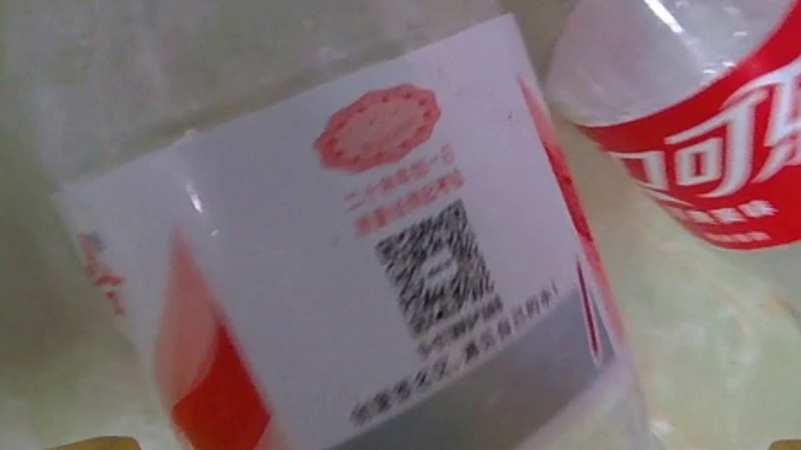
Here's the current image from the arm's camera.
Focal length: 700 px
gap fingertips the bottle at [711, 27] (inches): 3.0
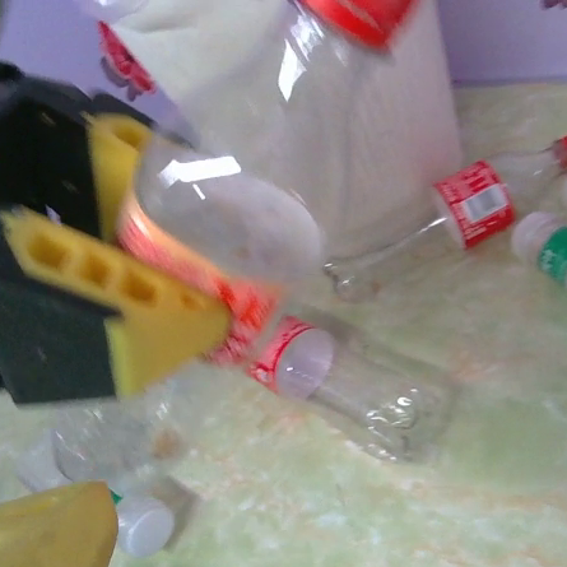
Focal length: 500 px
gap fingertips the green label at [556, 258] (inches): 11.9
